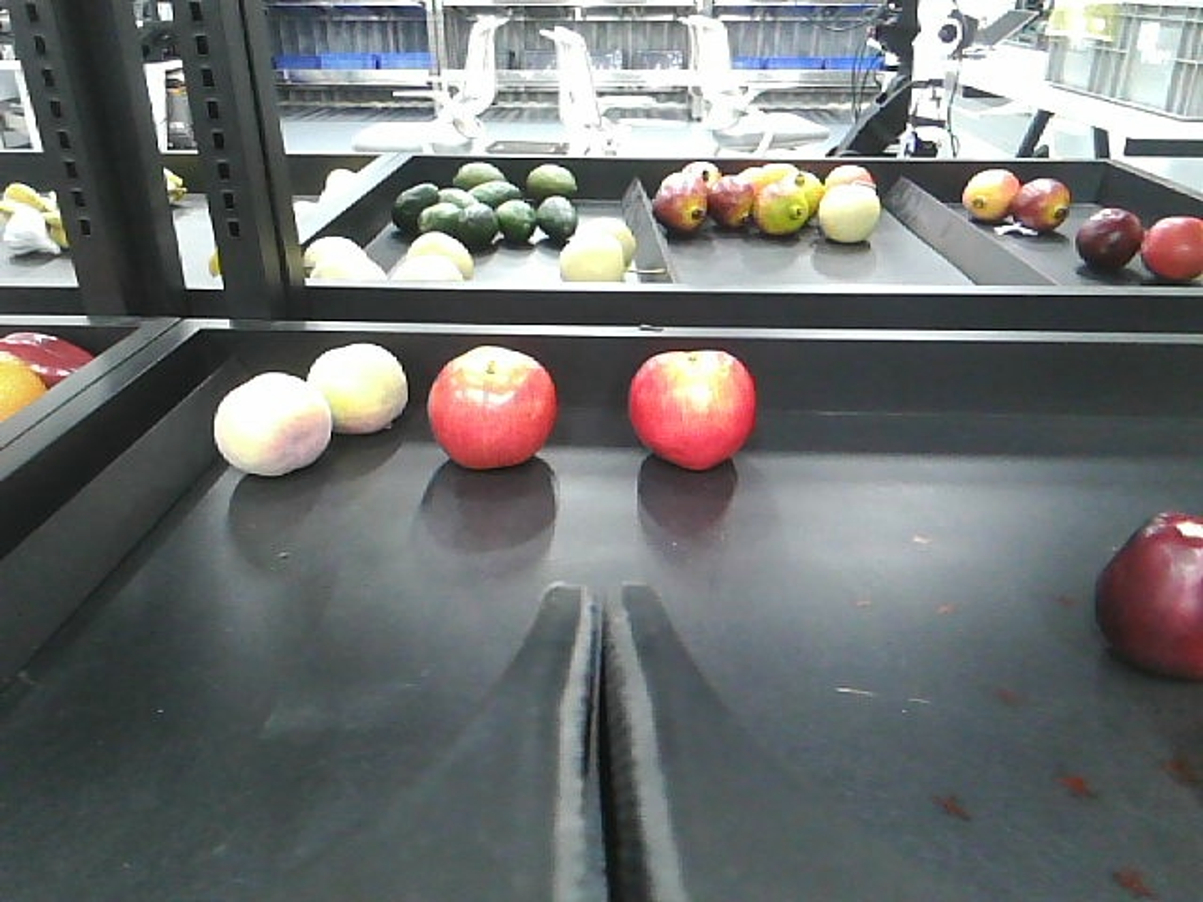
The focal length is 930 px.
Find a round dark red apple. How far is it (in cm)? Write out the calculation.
Pixel: (1151, 587)
Edge pixels: (1149, 521), (1149, 669)
Apparent size = 669 - 521 = 148 px
Physical size ≈ 7.9 cm
Distance from the camera = focal length × physical size / apparent size = 930 × 7.9 / 148 = 49.6 cm
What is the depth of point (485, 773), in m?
0.075
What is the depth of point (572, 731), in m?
0.083
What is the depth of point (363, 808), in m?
0.430
